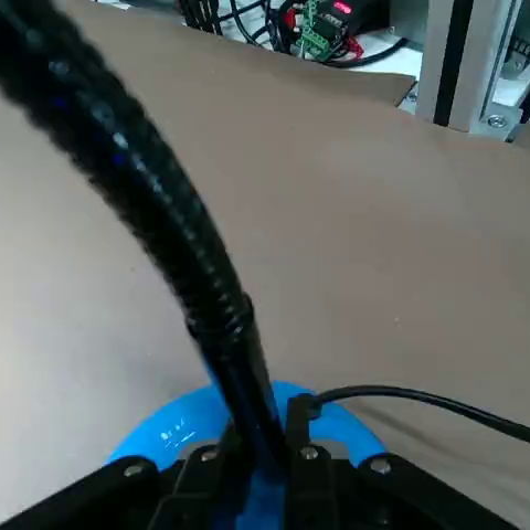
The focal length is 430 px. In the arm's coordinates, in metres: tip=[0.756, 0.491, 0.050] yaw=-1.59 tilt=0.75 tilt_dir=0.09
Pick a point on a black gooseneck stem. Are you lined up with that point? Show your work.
Black gooseneck stem: at (179, 287)
Going straight down, the gripper lands at: (273, 416)
Gap right in the picture ≈ 0.003 m
Gap up in the picture ≈ -0.014 m (measured in the arm's xy plane; from this camera angle, the point appears above the landing spot)
Picture right, in the arm's axes = (cos(yaw), sin(yaw)) = (cos(-1.59), sin(-1.59)) = (-0.019, -1.000)
Picture up, in the arm's axes = (-sin(yaw), cos(yaw)) = (1.000, -0.019)
Move = gap right × picture right + gap up × picture up = 0.003 × (-0.019, -1.000) + (-0.014) × (1.000, -0.019) = (-0.014, -0.003) m
Target = tip + move = (0.756, 0.491) + (-0.014, -0.003) = (0.742, 0.488) m
Length of the move = √((-0.014)² + (-0.003)²) = 0.014 m
Lined up (within 0.02 m)? 0.014 < 0.02, so yes
